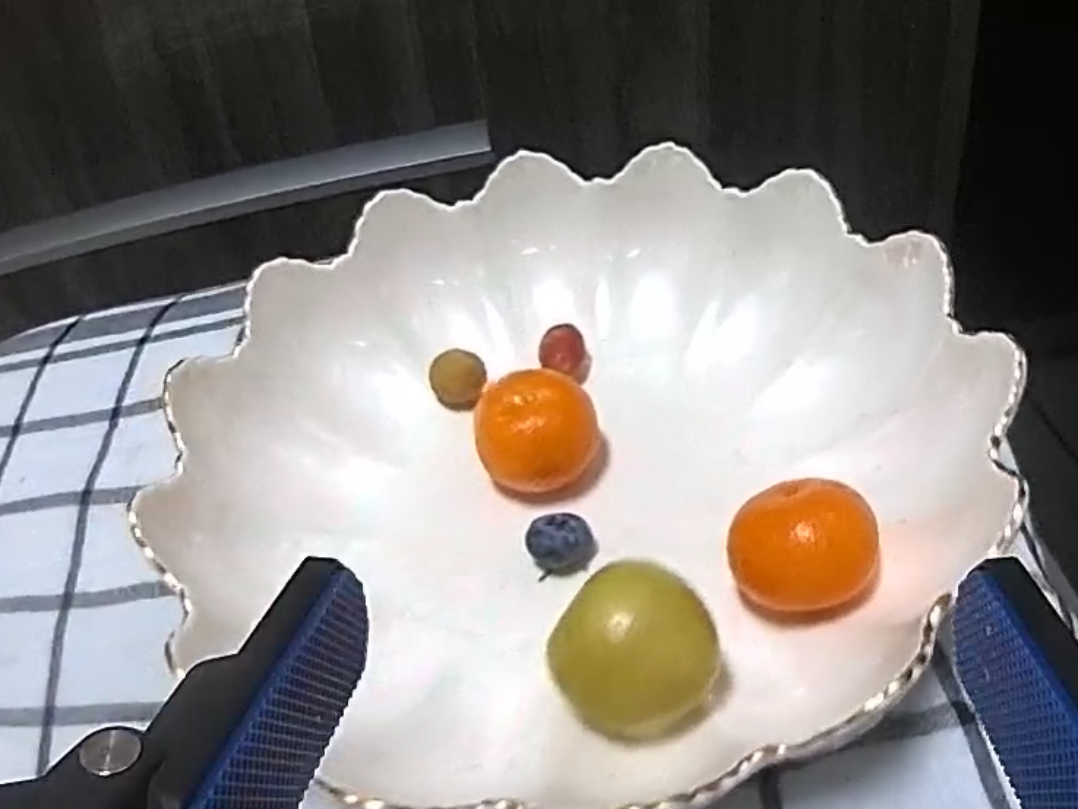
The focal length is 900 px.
Operator: Imagine the robot picked up the green fruit near (635, 653) and placed it at the white scalloped bowl near (765, 343). Would it have moved the object closer to the camera or farther from the camera?
Robot: Farther
Operator: For the white scalloped bowl near (765, 343) to reach the mandarin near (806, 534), which vertical direction in the image does it need to move?
Robot: Down
Operator: Direction in the image for moving the white scalloped bowl near (765, 343) to the green fruit near (635, 653)? Answer up or down.
Robot: Down
Operator: Given a maximum jaw aperture of 9 cm, is the mandarin too wide to be grasped between the jaws?
Robot: No
Operator: In the photo, compared with the blueberry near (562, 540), is the white scalloped bowl near (765, 343) down or up?
Robot: Up
Operator: hey, quick one: which side does the mandarin need to scoot toward to be centred horizontally in the picture?
Robot: Left
